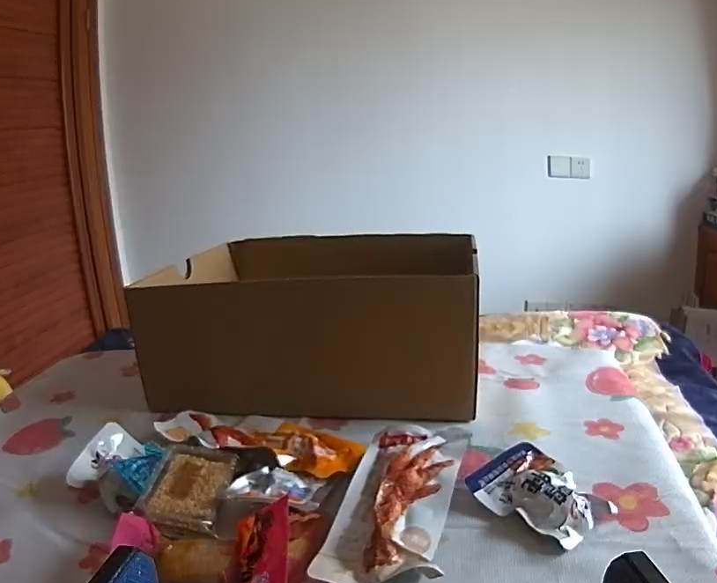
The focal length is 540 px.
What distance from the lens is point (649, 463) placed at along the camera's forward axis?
338 mm

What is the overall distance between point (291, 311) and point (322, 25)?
75.14 inches

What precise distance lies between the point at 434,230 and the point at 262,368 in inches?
69.69

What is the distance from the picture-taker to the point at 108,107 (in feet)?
7.186

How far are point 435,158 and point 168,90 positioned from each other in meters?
1.161

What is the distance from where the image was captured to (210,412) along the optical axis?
46.5 centimetres

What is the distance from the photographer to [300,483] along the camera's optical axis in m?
0.322

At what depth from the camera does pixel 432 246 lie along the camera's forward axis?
61.6cm

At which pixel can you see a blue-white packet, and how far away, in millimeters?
(531, 489), 299 millimeters

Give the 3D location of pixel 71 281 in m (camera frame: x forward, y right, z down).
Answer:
(1.231, -0.715, -0.052)

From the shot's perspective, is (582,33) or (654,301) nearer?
(582,33)

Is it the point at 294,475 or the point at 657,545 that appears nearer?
the point at 657,545

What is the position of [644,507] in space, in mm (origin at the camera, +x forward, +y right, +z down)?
(286, 180, 129)

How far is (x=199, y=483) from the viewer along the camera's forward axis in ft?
1.035

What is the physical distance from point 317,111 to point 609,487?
199.2 centimetres

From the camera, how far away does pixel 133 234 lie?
2332 millimetres

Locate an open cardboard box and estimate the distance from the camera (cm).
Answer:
[307, 332], 42.5 cm

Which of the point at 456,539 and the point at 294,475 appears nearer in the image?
the point at 456,539

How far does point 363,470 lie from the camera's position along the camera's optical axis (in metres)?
0.339
